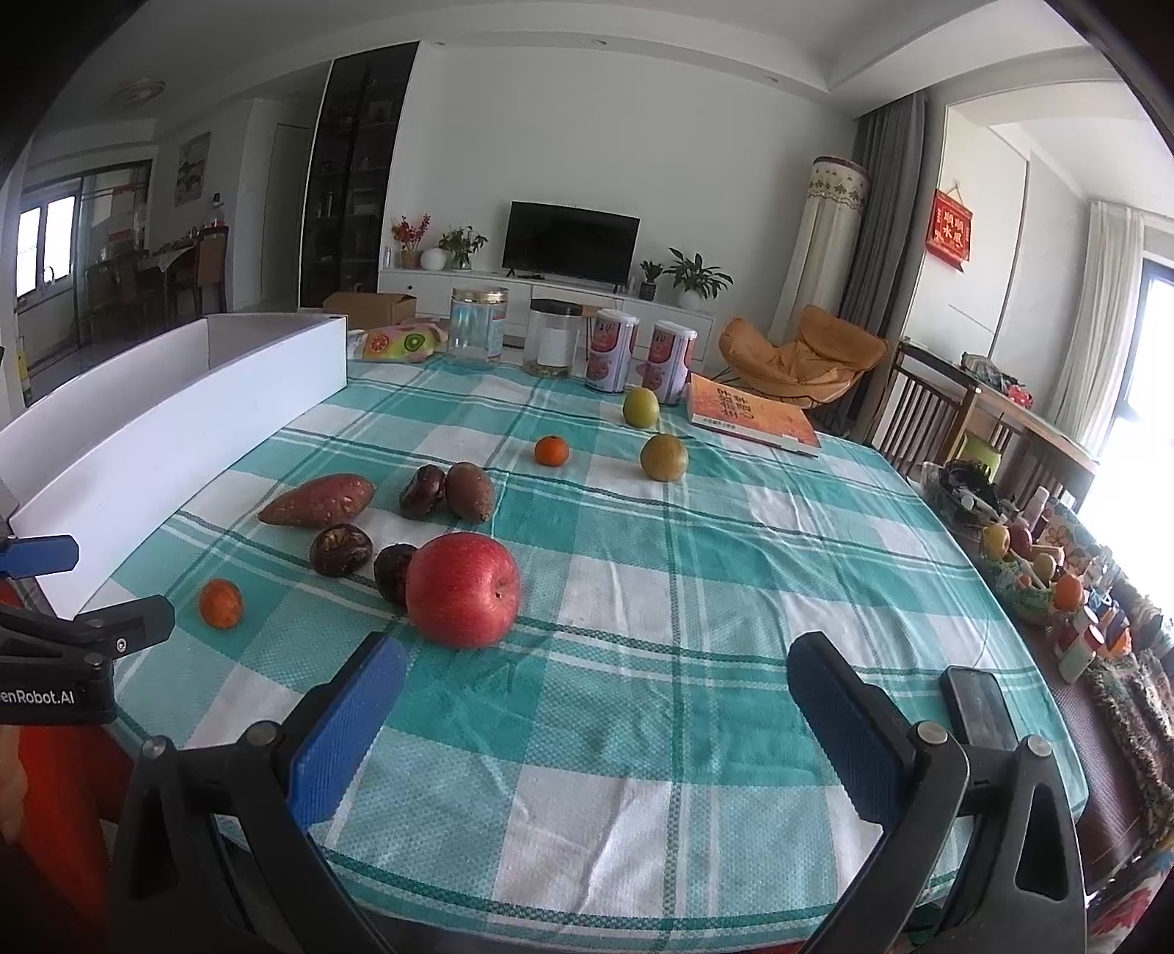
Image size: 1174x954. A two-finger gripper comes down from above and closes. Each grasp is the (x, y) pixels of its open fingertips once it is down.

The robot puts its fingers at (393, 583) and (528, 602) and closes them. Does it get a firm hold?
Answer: Yes

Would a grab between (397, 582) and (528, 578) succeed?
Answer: Yes

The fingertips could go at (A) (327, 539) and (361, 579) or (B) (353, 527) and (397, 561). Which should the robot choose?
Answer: A

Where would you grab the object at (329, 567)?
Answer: [[307, 578], [378, 541]]

